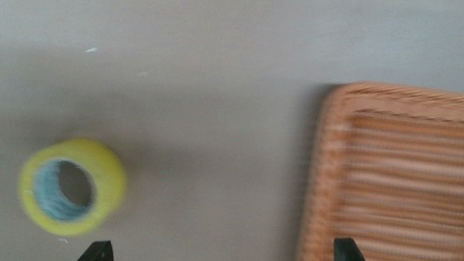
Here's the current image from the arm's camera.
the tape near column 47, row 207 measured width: 5 inches.
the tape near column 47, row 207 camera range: 18 inches.
